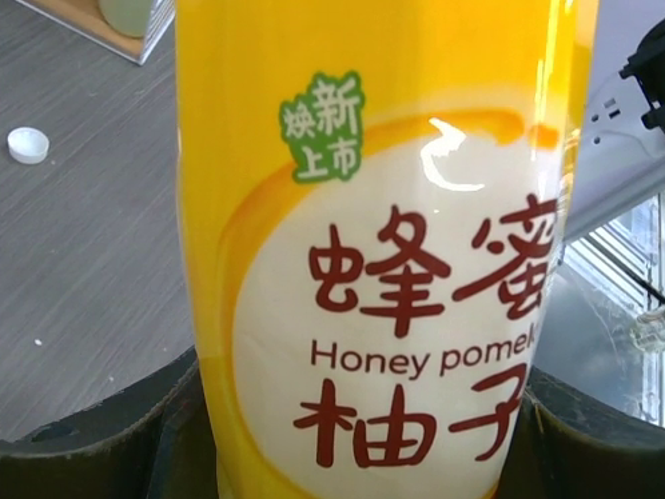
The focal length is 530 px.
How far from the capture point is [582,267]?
33.22 inches

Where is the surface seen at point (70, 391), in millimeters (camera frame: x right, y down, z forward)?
(-206, 112, 420)

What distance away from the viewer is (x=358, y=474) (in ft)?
0.24

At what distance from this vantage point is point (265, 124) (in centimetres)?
6.7

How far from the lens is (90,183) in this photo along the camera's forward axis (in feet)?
1.67

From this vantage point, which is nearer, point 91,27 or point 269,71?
point 269,71

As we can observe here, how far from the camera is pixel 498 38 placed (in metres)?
0.06

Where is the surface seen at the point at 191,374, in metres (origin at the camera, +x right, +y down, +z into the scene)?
(-0.028, 0.025, 0.107)

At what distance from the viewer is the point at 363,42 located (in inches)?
2.40

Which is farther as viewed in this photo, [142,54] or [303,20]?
[142,54]

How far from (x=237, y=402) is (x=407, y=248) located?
0.04 m

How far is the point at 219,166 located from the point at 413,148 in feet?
0.09

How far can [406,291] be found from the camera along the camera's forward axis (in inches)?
2.75

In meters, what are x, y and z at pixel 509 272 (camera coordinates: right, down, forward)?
(0.024, 0.003, 0.070)

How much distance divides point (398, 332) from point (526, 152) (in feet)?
0.10

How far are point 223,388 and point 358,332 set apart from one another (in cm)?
2.6

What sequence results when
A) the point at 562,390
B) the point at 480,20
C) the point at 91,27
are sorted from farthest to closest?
the point at 91,27 → the point at 562,390 → the point at 480,20

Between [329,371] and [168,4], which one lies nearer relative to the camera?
[329,371]

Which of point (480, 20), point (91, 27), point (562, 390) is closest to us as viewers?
point (480, 20)

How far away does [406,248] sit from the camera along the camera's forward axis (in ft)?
0.22

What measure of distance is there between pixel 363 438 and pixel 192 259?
0.04m

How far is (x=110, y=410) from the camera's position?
0.09 m

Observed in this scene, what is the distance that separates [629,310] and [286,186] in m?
0.94
